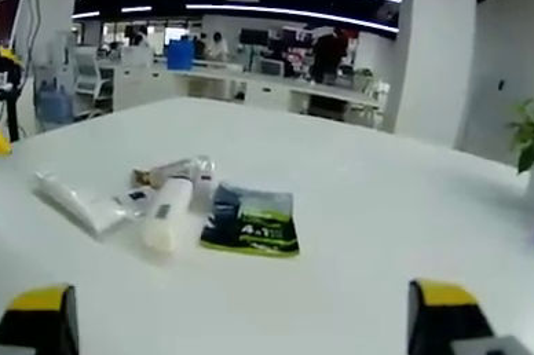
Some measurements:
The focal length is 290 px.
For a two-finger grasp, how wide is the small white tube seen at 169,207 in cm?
3.8 cm
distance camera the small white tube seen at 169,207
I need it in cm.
31.2 cm
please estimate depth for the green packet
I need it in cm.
36.8 cm
